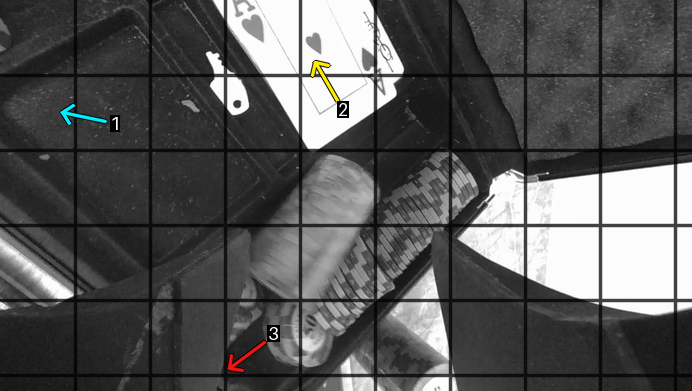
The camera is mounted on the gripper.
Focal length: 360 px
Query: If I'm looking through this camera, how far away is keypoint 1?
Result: Around 14.8 cm.
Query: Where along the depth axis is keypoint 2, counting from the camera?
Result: Around 17.7 cm.
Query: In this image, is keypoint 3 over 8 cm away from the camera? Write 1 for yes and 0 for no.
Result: 1
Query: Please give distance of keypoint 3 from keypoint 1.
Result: Around 13.5 cm.
